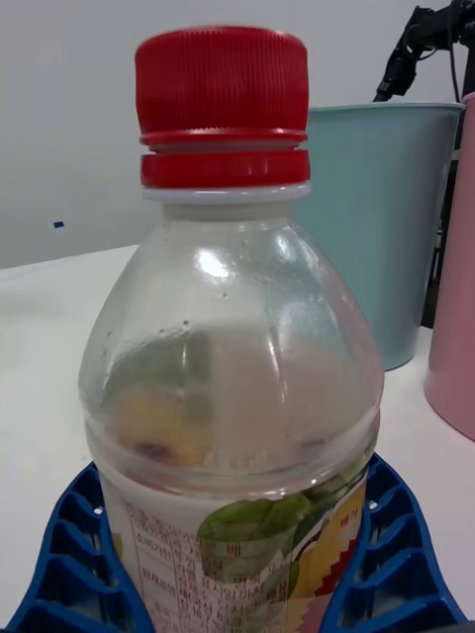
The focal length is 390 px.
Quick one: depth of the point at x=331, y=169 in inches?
That's 11.5 inches.
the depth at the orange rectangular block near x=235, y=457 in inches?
No orange rectangular block in view, so I can't say.
